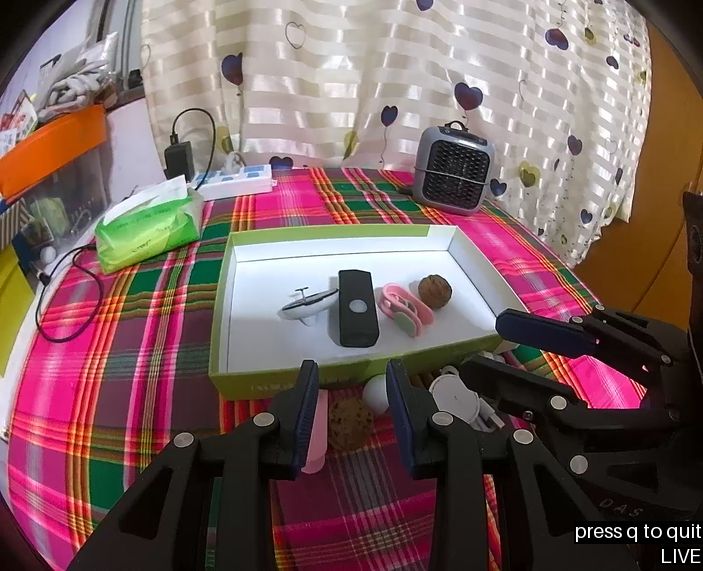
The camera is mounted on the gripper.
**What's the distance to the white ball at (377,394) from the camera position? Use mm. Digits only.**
151

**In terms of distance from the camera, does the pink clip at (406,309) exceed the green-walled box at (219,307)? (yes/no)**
yes

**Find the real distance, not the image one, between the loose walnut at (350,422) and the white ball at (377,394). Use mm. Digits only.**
26

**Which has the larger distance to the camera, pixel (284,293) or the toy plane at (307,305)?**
pixel (284,293)

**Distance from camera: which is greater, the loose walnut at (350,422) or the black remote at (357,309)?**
black remote

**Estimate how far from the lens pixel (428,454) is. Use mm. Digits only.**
67

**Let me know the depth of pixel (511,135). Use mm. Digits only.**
449

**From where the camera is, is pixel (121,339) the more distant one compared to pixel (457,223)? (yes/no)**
no

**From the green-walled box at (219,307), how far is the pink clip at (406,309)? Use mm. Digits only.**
138

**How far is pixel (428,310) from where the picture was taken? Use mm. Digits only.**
212

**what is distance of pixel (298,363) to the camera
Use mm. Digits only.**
182

